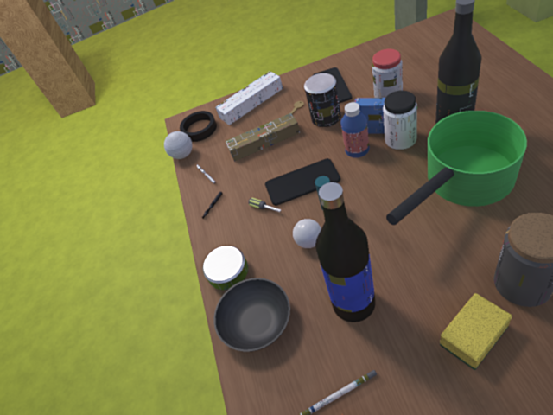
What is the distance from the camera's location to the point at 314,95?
1.03 metres

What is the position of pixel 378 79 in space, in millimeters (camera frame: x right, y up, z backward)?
(240, 299, -1053)

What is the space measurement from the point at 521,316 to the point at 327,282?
31.5 cm

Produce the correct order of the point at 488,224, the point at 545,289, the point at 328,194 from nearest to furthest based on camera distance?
the point at 328,194, the point at 545,289, the point at 488,224

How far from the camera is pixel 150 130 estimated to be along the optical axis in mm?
2828

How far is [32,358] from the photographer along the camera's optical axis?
1957 mm

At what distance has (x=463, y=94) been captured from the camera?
87.3 cm

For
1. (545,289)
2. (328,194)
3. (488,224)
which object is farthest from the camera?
(488,224)

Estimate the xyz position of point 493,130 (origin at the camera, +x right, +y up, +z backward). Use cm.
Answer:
(43.5, 15.3, -89.8)

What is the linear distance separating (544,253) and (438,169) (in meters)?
0.27

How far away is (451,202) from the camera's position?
87.8cm

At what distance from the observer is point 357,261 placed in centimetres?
63.2

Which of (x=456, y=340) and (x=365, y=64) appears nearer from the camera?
(x=456, y=340)

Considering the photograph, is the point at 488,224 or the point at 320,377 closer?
the point at 320,377

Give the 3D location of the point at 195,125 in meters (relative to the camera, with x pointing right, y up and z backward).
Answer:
(-0.221, 0.223, -1.225)

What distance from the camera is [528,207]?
0.83 m

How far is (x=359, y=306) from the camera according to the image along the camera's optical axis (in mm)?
728

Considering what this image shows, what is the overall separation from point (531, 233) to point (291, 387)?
432mm

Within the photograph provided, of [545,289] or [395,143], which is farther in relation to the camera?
[395,143]

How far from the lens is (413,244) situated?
0.84m

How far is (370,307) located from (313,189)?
0.31 m

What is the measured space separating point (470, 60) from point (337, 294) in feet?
1.63

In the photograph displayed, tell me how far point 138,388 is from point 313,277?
4.068 ft
